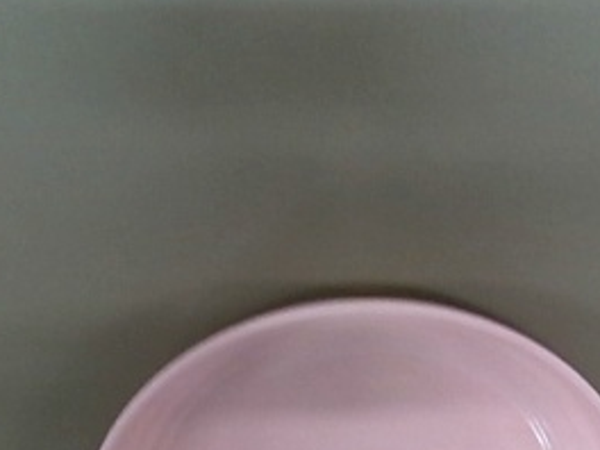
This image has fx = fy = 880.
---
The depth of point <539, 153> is 28.1cm.
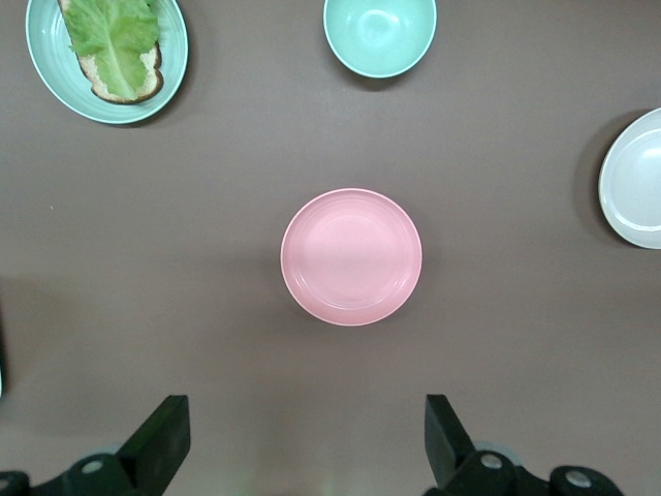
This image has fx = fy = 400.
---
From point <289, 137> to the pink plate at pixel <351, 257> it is 18.9cm.
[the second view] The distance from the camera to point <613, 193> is 55.9cm.
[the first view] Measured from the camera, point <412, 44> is 27.1cm away.
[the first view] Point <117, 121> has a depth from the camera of 27.8cm.
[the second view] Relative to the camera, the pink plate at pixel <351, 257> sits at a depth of 57.9cm.
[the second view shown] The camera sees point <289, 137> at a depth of 55.0cm.
